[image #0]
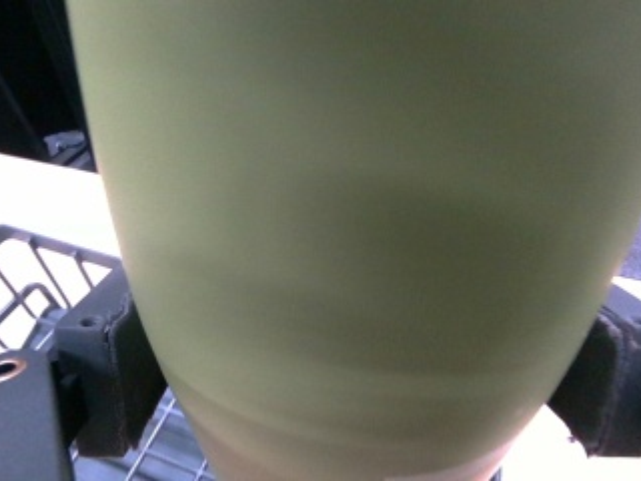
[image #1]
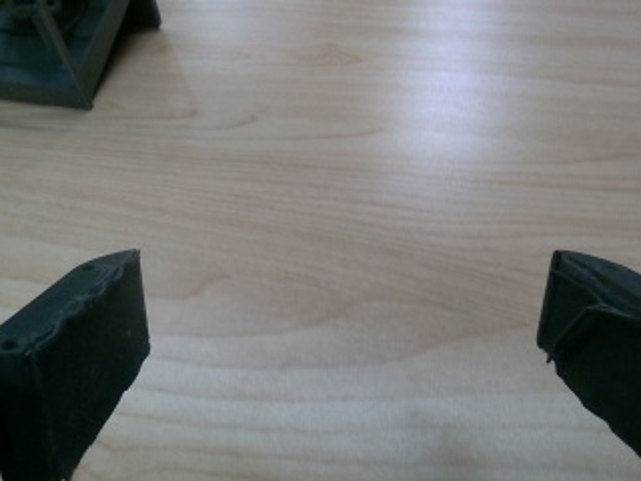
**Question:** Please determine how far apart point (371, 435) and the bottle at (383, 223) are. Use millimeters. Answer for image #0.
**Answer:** 35 millimetres

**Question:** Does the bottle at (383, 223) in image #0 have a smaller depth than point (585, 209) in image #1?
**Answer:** yep

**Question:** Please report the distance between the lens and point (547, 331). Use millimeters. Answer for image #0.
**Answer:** 56 millimetres

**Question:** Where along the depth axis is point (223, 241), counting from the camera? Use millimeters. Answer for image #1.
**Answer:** 178 millimetres

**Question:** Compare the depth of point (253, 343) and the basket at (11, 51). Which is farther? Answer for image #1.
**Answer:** the basket at (11, 51)

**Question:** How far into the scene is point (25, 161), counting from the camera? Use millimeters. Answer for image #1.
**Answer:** 215 millimetres

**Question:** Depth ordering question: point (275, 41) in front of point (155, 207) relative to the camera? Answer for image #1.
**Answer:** nope

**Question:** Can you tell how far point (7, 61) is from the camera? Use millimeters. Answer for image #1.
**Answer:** 244 millimetres

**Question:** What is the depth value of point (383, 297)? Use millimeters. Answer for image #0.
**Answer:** 48 millimetres

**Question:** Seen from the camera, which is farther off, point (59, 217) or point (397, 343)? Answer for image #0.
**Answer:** point (59, 217)

